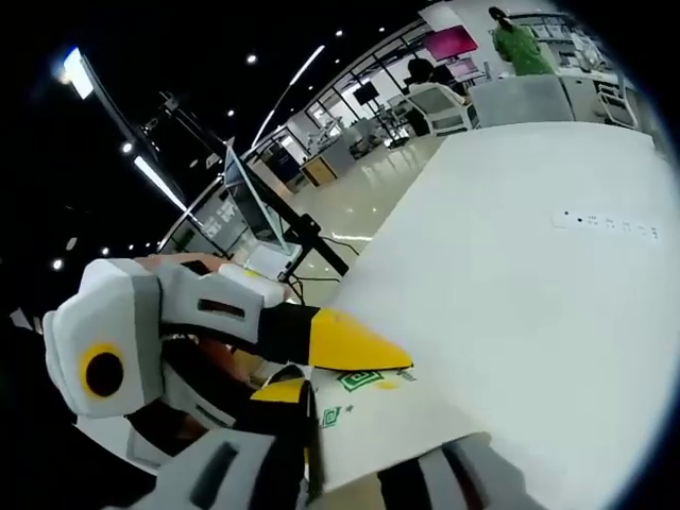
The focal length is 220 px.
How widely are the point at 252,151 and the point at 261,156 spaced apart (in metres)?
0.331

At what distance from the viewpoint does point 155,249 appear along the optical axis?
432.3cm

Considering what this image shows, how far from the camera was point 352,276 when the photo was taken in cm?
54.6

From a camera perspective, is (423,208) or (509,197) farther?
(423,208)

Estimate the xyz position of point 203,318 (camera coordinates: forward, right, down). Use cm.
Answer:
(9.0, -6.6, 2.2)

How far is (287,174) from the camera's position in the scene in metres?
5.570

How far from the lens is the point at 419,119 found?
2.884 meters

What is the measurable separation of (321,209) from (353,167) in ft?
5.052

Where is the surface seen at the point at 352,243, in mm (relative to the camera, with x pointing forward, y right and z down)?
(2290, 109, -288)

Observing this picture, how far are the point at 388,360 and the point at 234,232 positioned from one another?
593.1 centimetres

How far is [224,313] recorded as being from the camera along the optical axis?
3.64 inches

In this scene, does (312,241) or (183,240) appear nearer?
(312,241)

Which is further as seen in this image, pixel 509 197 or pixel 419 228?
pixel 419 228

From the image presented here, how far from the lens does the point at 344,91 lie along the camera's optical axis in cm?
433.2

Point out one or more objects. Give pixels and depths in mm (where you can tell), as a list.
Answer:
- socket strip [606,223]
- logo cup [367,417]: 69 mm

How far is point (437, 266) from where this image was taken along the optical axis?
0.396m

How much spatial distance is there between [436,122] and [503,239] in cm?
180.8

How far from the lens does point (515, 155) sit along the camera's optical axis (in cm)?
42.3
